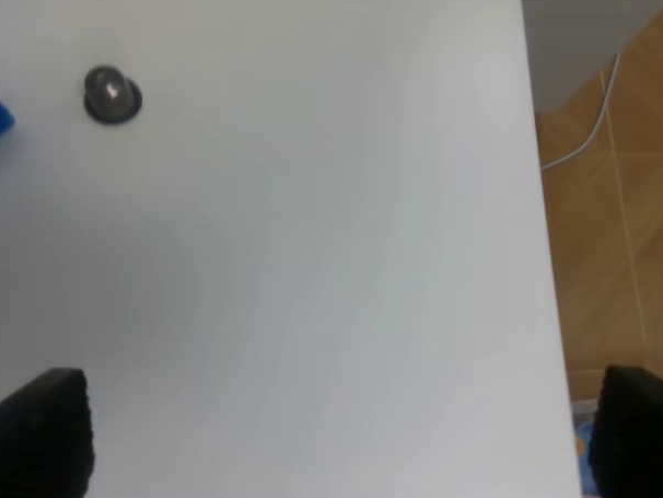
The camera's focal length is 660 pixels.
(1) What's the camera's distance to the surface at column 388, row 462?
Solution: The surface at column 388, row 462 sits about 374 mm away.
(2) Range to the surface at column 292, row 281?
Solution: Approximately 398 mm.
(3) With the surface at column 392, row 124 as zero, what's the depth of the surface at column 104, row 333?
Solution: That's about -57 mm.
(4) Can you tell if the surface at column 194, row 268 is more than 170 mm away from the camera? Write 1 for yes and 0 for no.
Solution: 1
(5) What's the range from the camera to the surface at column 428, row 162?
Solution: About 430 mm from the camera.
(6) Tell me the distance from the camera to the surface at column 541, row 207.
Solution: Its depth is about 431 mm.
